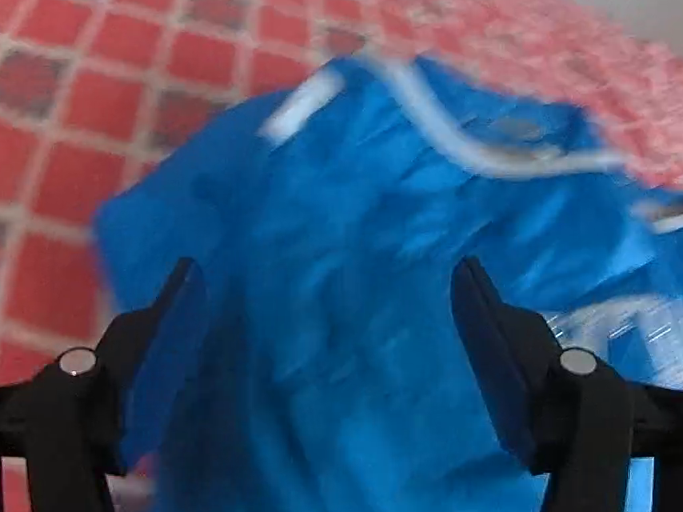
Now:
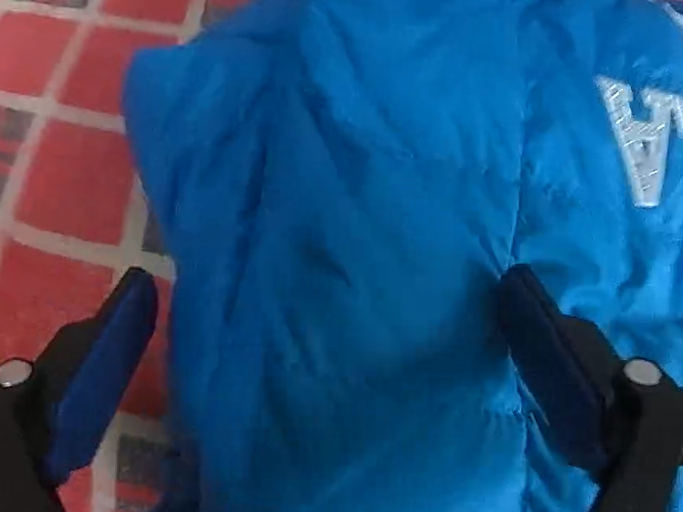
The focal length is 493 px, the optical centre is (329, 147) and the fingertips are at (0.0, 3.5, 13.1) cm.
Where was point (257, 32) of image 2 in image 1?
[210, 179]
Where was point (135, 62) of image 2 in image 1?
[107, 204]
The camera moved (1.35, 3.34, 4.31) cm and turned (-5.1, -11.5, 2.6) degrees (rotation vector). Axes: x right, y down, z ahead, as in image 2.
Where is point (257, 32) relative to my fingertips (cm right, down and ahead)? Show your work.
Match in image 1: (210, 179)
Lens distortion: small
With the camera's turn undone = (210, 179) rotated by (5.1, 11.5, -2.6) degrees = (312, 138)
Parallax in y = 138 - 32 = 106 px
Pixels from centre = 138 - 147 = -9 px
Depth = (focal length * move down - pixels from centre * move ahead) / parallax = (493 * 3.34 - (-9) * 4.31) / 106 = (1646.62 - (-38.79)) / 106 = 1685.41 / 106 = 15.9 cm
Right of the camera = (x - centre x) * depth / focal length = (257 - 329) * 15.9 / 493 = -2.3 cm
Down from the camera = (y - centre y) * depth / focal length = (32 - 147) * 15.9 / 493 = -3.7 cm
From the fingertips = (right, down, depth) - fingertips = (-2.3, -3.7, 15.9) - (0.0, 3.5, 13.1) = (-2.3, -7.2, 2.8) cm
Is that point where the fingertips would close? no
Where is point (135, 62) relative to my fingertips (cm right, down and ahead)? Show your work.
Match in image 1: (107, 204)
Lens distortion: too large to triangulate
Depth by eye: about 13.9 cm
Right of the camera: about -5.9 cm
Down from the camera: about -2.6 cm
From the fingertips = (right, down, depth) - fingertips = (-5.9, -2.6, 13.9) - (0.0, 3.5, 13.1) = (-5.9, -6.1, 0.8) cm
Is that point where the fingertips would close? no
